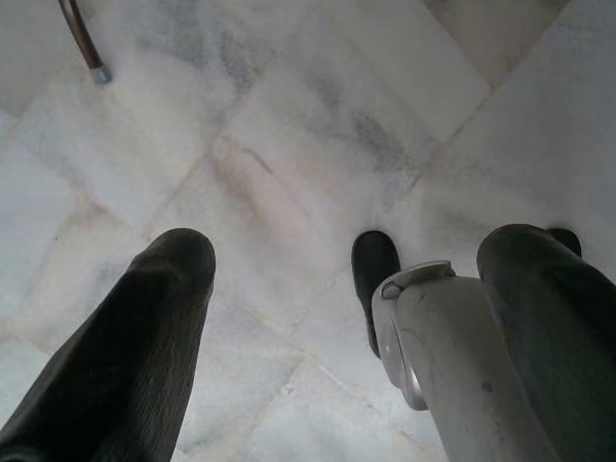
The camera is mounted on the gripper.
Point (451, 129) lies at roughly twenty-three inches from the camera.
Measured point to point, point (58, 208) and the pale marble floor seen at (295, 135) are fifteen inches apart.
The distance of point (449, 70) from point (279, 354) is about nineteen inches.
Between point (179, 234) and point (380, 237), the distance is twenty inches.
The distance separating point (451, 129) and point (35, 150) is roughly twenty-five inches.
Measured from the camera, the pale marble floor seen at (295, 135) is twenty-four inches away.
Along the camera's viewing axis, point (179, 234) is four inches out.
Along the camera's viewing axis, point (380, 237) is twenty-three inches out.
